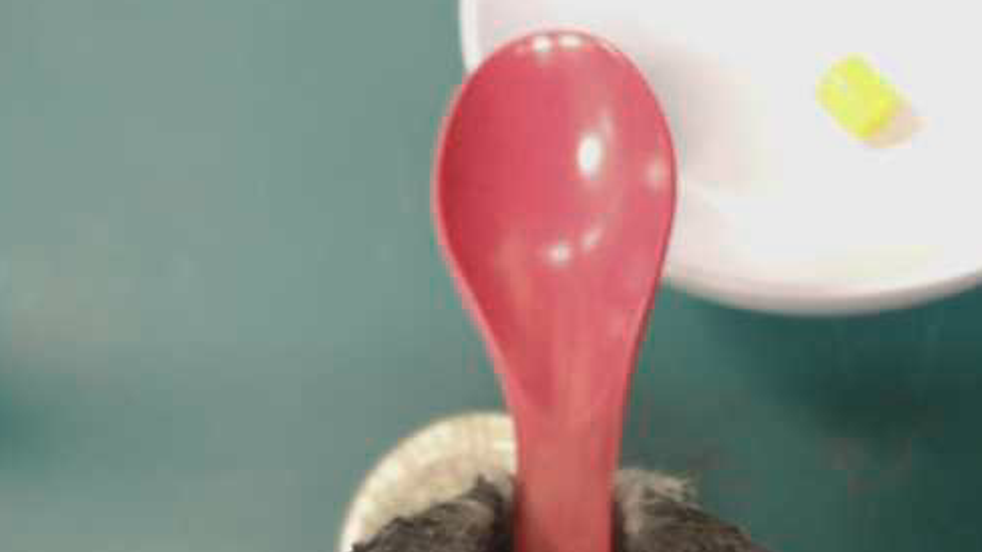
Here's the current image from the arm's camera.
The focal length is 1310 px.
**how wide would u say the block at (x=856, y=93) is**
Around 0.019 metres across.

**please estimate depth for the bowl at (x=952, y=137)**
Roughly 0.304 metres.

